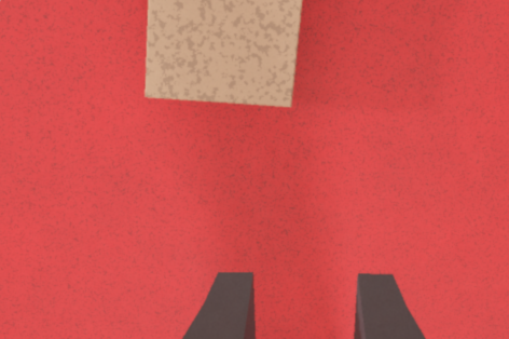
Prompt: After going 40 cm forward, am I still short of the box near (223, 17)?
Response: No

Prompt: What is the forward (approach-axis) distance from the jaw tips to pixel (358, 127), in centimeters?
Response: 29.7

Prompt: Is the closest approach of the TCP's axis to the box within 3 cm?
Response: No

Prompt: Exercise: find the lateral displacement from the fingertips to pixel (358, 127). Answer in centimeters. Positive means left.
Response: -3.2

